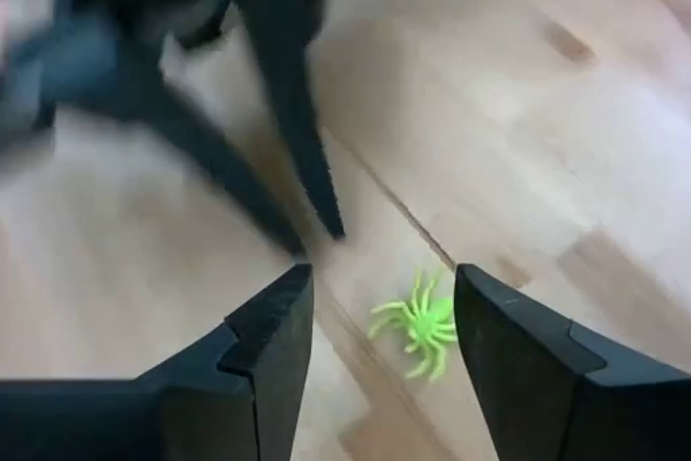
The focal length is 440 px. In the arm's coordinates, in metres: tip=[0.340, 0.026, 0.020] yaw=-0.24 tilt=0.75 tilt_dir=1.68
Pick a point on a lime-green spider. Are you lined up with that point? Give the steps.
Lime-green spider: at (422, 314)
Spot straight below the gripper: (416, 307)
Error right in the picture ≈ 0.001 m
Error up in the picture ≈ -0.002 m
Picture right, in the arm's axes = (cos(yaw), sin(yaw)) = (cos(-0.24), sin(-0.24)) = (0.971, -0.238)
Picture up, in the arm's axes = (-sin(yaw), cos(yaw)) = (0.238, 0.971)
Move = error right × picture right + error up × picture up = 0.001 × (0.971, -0.238) + (-0.002) × (0.238, 0.971) = (0.000, -0.002) m
Target = tip + move = (0.340, 0.026) + (0.000, -0.002) = (0.340, 0.024) m
Distance to move = √(0.000² + (-0.002)²) = 0.002 m
Lined up (within 0.02 m)? 0.002 < 0.02, so yes
